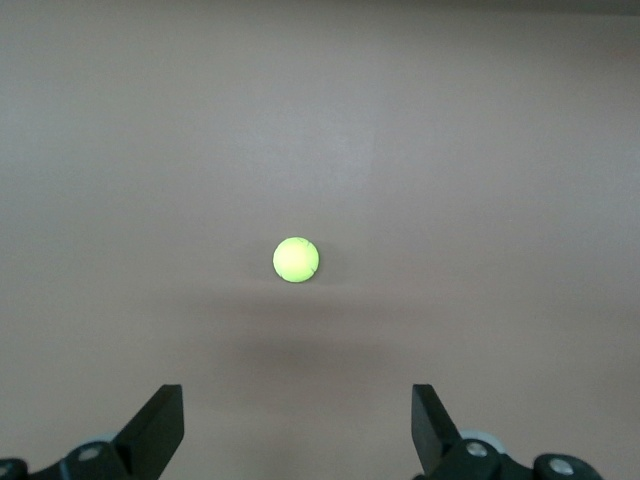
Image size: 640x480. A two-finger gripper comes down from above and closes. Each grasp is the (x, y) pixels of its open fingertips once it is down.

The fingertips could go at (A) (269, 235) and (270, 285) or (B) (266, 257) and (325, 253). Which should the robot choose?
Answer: B

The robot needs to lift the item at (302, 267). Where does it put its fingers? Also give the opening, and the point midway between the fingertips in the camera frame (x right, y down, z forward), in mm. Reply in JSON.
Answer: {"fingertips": [[271, 245], [321, 272]], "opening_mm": 85, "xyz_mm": [-39, 22, 580]}

